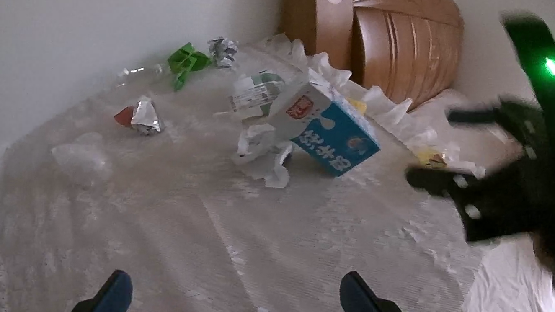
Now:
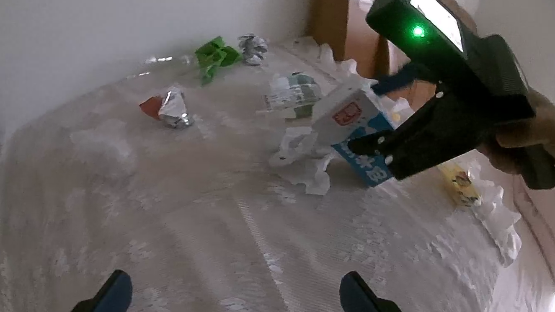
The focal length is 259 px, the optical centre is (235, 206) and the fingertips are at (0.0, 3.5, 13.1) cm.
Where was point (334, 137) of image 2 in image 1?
[291, 131]
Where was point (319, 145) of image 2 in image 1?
[278, 140]
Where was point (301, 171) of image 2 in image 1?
[266, 166]
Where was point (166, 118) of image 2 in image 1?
[138, 127]
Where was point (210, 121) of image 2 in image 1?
[180, 126]
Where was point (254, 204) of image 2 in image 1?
[218, 201]
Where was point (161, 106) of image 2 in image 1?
[132, 116]
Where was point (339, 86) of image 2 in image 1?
[294, 80]
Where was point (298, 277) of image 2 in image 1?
[261, 268]
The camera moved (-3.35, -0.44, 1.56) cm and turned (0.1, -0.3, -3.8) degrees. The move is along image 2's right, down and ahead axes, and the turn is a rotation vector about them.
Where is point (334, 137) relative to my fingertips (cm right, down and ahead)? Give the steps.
Match in image 1: (291, 131)
Lens distortion: too large to triangulate
Depth by eye ~ 22.7 cm
Right of the camera ~ 9.4 cm
Down from the camera ~ -6.6 cm
From the fingertips = (right, down, depth) - fingertips = (9.4, -6.6, 22.7) - (0.0, 3.5, 13.1) = (9.4, -10.1, 9.6) cm
Is that point where the fingertips would close? no
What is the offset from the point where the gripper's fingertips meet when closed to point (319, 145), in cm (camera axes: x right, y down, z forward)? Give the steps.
Match in image 1: (278, 140)
Lens distortion: too large to triangulate
Depth by eye ~ 24.0 cm
Right of the camera ~ 8.3 cm
Down from the camera ~ -6.1 cm
From the fingertips = (right, down, depth) - fingertips = (8.3, -6.1, 24.0) - (0.0, 3.5, 13.1) = (8.3, -9.6, 10.9) cm
Is that point where the fingertips would close? no
